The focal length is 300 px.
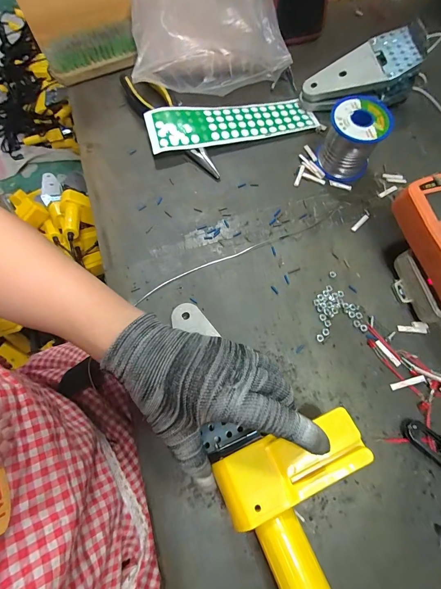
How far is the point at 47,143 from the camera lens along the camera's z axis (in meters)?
1.349

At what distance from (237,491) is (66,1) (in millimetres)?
588

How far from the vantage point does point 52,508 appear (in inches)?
7.91

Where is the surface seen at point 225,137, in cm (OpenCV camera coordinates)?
(0.6, -20.0, 38.6)

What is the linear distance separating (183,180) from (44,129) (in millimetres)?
1313

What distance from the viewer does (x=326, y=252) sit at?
1.125 feet

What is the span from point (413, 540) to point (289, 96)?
517 millimetres

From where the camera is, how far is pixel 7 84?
4.620 feet

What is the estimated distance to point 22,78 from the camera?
1389mm

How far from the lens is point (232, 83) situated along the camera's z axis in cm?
41.4

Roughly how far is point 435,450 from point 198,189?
0.361 metres

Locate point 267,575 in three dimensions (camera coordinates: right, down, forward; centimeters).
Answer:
(3.8, 22.7, 24.5)

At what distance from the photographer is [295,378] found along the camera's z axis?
0.296 meters

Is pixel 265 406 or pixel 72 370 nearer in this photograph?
pixel 265 406

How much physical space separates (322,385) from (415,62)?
15.80 inches

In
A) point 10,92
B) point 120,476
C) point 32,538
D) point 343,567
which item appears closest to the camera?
point 32,538

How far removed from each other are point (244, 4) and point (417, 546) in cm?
60.8

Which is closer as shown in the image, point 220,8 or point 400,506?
point 400,506

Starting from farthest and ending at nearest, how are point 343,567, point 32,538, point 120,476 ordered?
1. point 120,476
2. point 343,567
3. point 32,538

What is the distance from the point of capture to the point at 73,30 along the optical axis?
16.82 inches

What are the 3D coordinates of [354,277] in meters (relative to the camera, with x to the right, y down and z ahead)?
(0.147, -0.018, 0.333)

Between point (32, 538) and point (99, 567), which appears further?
point (99, 567)

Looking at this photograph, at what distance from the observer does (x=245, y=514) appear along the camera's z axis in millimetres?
214
